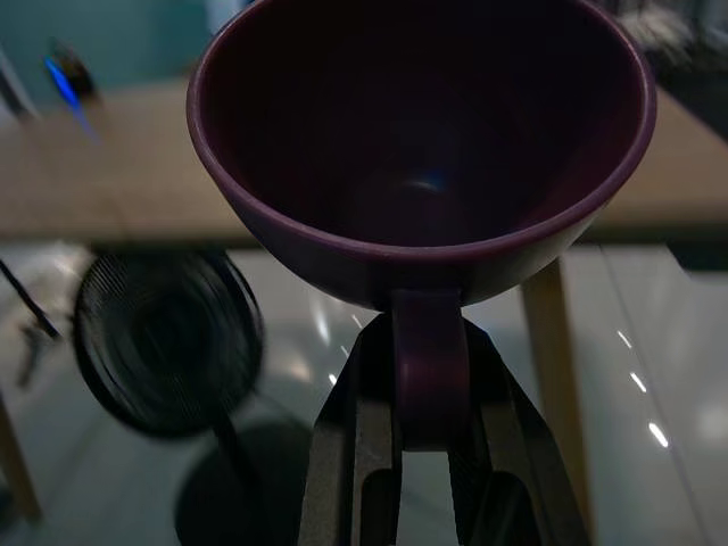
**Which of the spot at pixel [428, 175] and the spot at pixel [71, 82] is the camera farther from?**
The farther one is the spot at pixel [71, 82].

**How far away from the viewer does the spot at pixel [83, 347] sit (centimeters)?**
The depth is 67.2 cm.

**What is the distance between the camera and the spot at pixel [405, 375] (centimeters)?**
About 7.0 cm from the camera.

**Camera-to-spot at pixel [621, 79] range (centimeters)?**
8.1 cm, roughly.

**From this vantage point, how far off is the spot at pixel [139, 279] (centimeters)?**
Its depth is about 65.8 cm.

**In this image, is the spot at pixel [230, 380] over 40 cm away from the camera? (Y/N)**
Y

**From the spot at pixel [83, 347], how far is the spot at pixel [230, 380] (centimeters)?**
The distance is about 22.0 cm.

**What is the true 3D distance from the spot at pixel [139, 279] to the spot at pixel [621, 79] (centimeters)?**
Roughly 68.7 cm.

